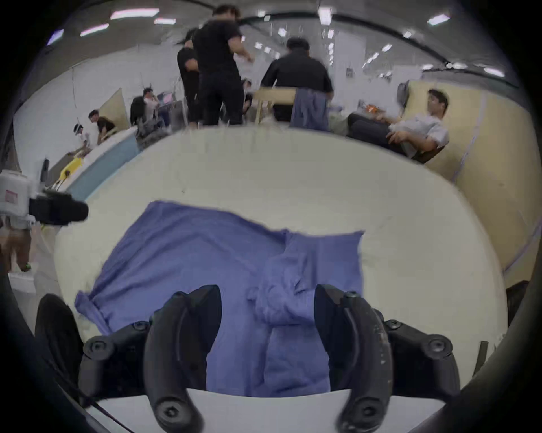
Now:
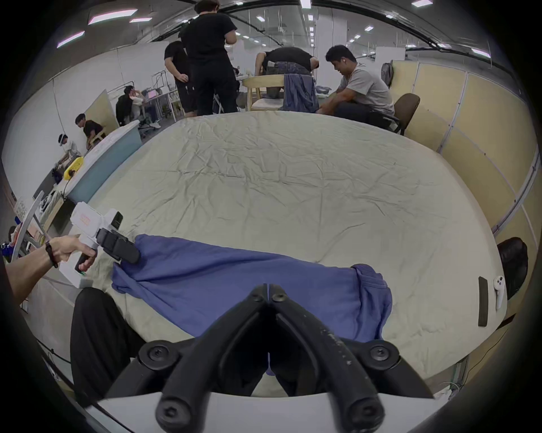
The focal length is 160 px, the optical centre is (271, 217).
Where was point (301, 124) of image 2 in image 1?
[304, 145]
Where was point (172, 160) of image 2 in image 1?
[158, 177]
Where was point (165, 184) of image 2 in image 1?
[142, 204]
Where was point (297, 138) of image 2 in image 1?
[294, 161]
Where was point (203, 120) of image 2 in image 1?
[204, 132]
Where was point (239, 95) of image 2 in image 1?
[250, 108]
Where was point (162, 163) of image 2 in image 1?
[148, 178]
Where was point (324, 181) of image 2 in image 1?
[313, 224]
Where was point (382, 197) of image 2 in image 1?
[387, 249]
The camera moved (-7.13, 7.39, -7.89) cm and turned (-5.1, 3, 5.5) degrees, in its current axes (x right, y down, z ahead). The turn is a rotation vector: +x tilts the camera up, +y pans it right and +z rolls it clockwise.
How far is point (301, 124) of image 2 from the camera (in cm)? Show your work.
Match in image 1: (304, 145)
Lens distortion: too large to triangulate
Estimated depth ≈ 68.8 cm
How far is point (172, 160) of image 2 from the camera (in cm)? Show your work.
Match in image 1: (158, 177)
Lens distortion: too large to triangulate
Estimated depth ≈ 53.5 cm
